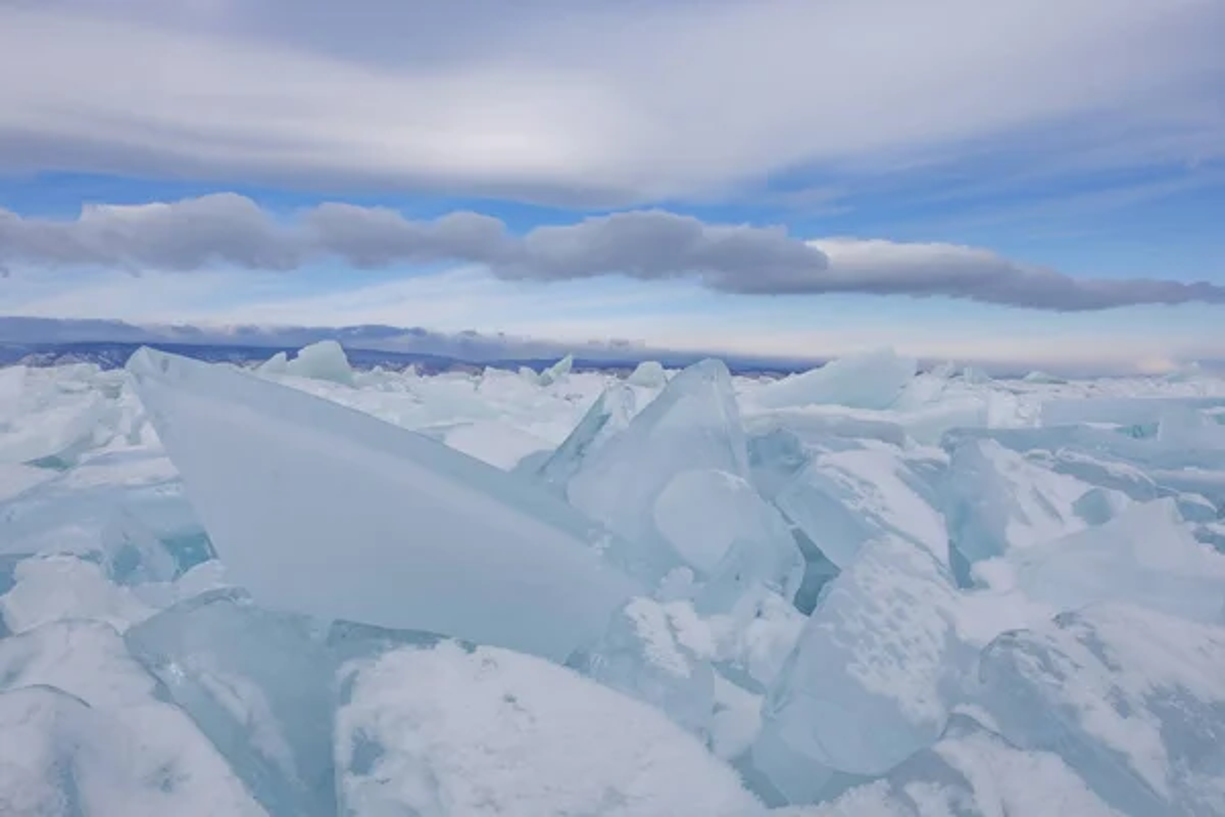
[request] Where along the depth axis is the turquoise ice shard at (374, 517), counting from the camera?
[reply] 3.39 m
